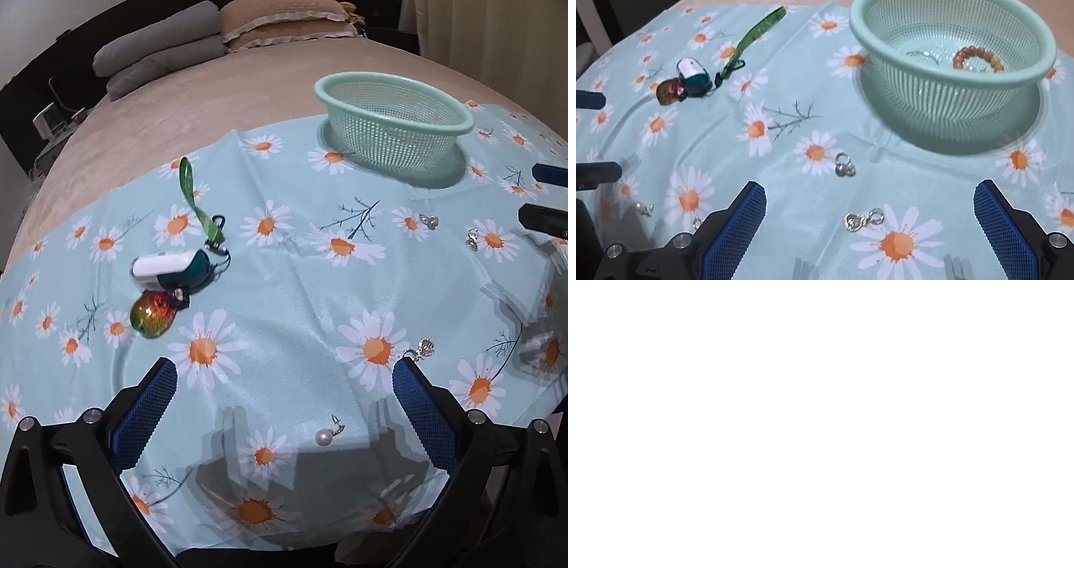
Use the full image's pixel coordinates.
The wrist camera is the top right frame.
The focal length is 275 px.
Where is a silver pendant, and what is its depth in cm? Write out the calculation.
Position in the image: (863, 220)
Opposite edges: (845, 224), (883, 215)
Size in the image = √((883 - 845)² + (224 - 215)²) = 39 px
Physical size ≈ 2.9 cm
Depth = focal length · physical size / size in the image = 275 · 2.9 / 39 = 20.4 cm
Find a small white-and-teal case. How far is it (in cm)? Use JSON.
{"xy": [694, 75], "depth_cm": 29.4}
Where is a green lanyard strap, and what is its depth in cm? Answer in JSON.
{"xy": [760, 31], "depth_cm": 39.2}
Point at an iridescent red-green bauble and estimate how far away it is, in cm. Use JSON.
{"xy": [668, 91], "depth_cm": 30.1}
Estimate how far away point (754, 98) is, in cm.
28.6
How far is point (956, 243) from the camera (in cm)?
17.2
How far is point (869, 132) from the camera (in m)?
0.25
